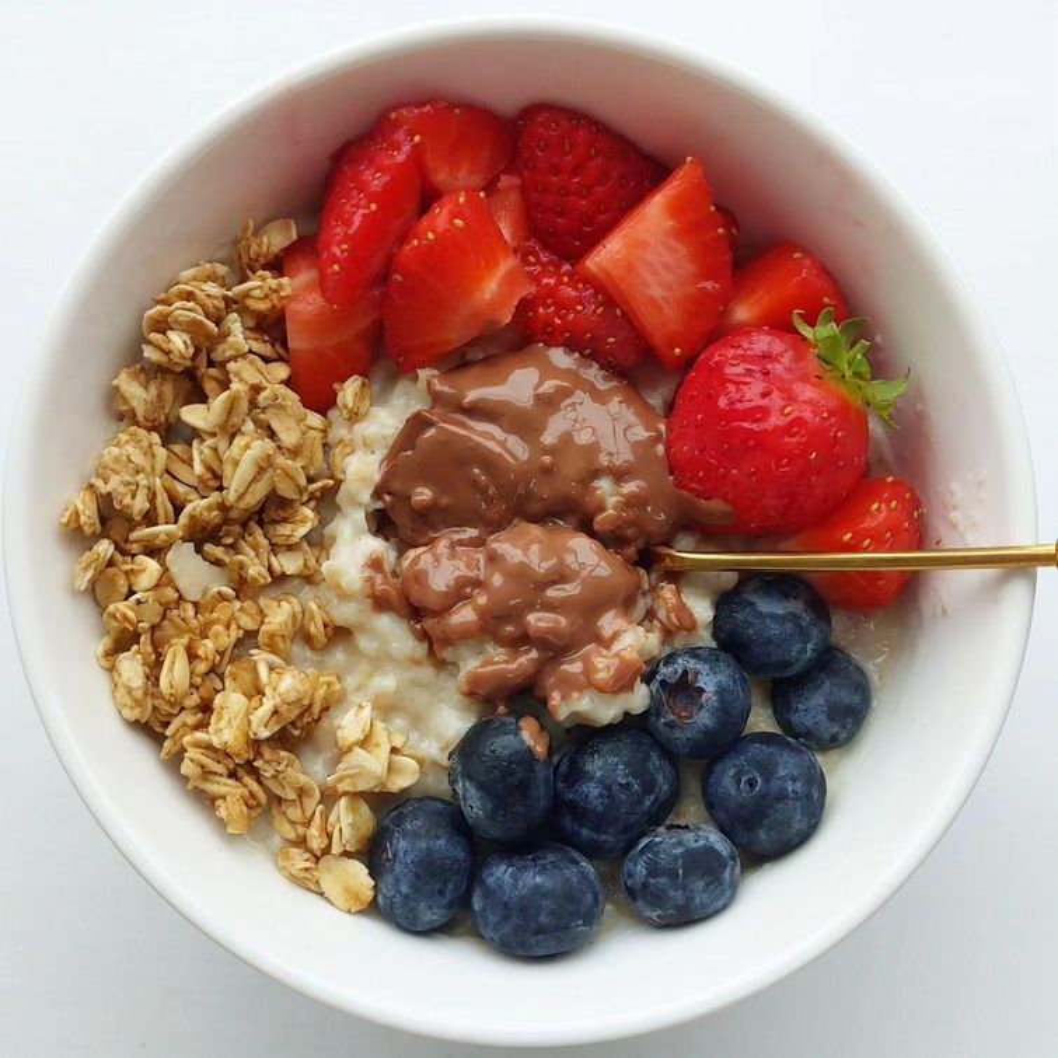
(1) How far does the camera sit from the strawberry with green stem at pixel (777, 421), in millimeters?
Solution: 284 mm
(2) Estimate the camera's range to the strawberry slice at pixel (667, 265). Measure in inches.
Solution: 11.5 in
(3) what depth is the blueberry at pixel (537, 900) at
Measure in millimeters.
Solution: 282 mm
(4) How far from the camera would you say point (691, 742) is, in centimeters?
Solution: 28.7 cm
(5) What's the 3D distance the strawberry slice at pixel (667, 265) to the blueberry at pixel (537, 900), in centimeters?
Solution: 9.4 cm
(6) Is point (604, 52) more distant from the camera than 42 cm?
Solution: no
